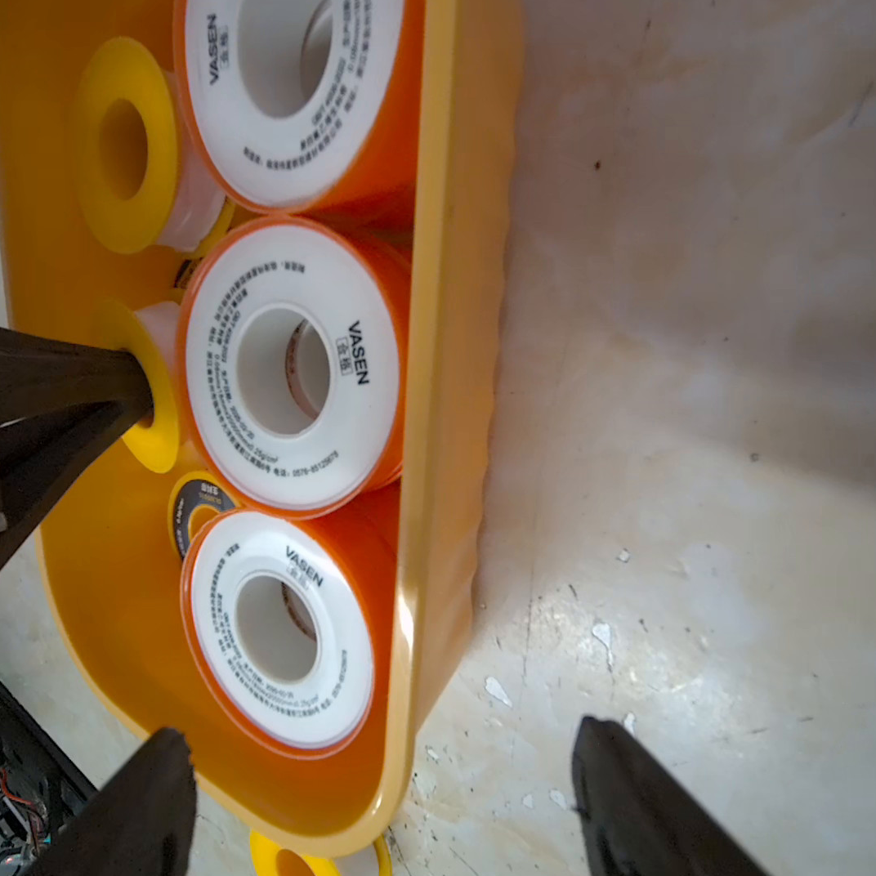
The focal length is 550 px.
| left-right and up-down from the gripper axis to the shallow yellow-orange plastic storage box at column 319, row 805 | left: 2.0 cm, then down: 6.6 cm |
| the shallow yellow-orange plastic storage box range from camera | 15.4 cm |
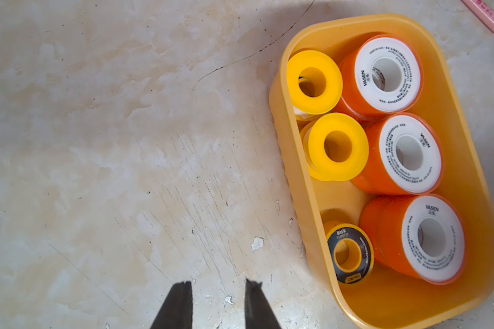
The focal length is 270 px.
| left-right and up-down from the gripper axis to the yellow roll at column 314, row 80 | right: 9.9 cm, then up: 2.6 cm |
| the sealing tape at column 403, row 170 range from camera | 23.4 cm |
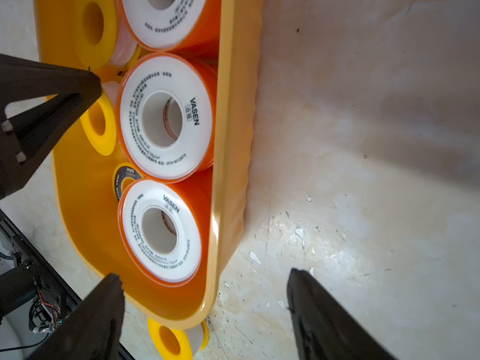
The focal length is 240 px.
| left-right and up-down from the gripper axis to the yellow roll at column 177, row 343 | left: 2.9 cm, then down: 17.0 cm |
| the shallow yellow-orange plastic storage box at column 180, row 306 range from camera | 15.3 cm |
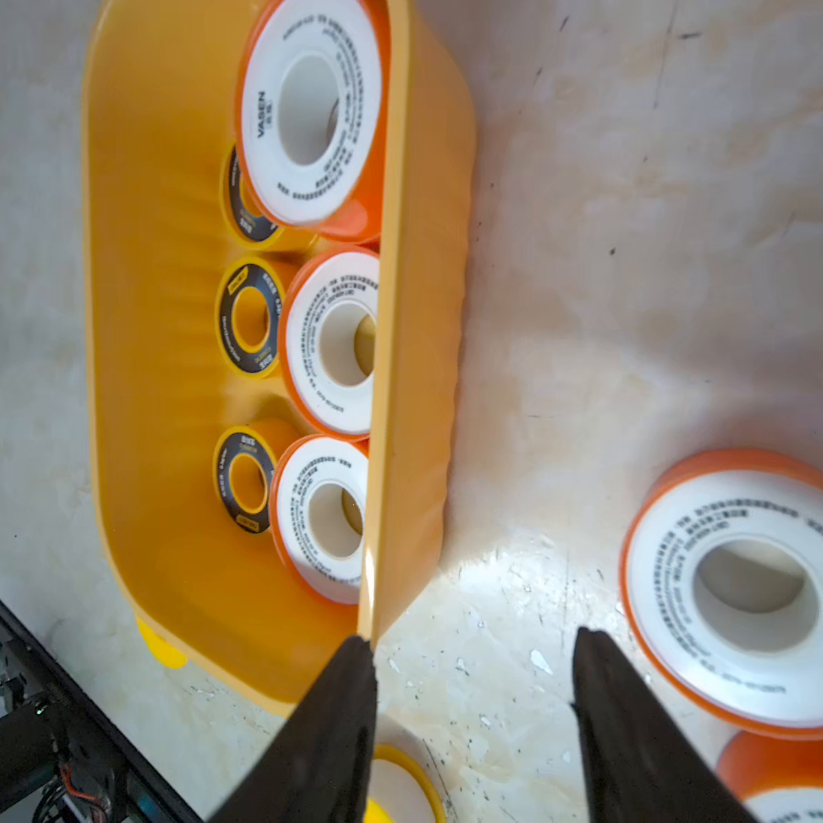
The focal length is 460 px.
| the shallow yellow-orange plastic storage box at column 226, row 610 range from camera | 20.4 cm |
